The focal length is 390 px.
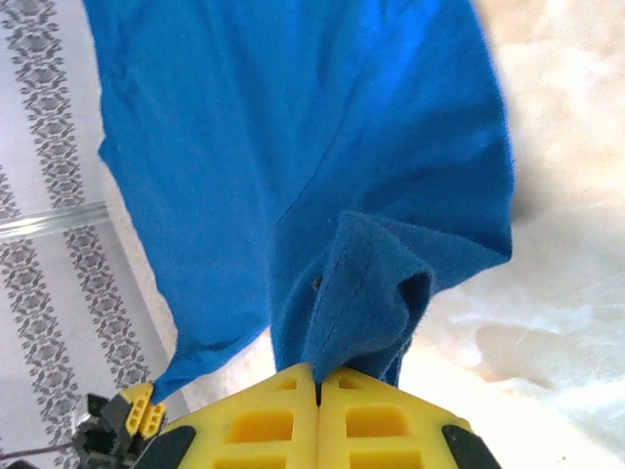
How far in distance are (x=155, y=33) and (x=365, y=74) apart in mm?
266

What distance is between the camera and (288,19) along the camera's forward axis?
0.198 metres

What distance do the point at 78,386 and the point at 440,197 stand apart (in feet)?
2.907

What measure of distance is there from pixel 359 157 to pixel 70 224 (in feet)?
3.204

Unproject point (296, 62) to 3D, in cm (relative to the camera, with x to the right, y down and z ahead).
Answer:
(-0.9, -9.2, 20.0)

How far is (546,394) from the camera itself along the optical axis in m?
0.146

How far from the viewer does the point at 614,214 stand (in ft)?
0.373

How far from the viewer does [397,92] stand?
0.511 ft

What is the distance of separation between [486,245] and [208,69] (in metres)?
0.232

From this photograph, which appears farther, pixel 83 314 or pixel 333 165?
pixel 83 314

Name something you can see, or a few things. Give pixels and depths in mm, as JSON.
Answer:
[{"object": "t-shirt", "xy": [293, 147], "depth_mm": 222}]

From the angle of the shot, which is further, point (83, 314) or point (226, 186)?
point (83, 314)

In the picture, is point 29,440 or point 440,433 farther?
point 29,440

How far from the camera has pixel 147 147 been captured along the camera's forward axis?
17.62 inches

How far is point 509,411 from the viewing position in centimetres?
16.2

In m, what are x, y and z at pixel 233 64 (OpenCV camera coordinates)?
(-0.050, -0.110, 0.242)

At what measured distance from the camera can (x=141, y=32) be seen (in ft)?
1.204

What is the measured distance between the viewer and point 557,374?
141 millimetres
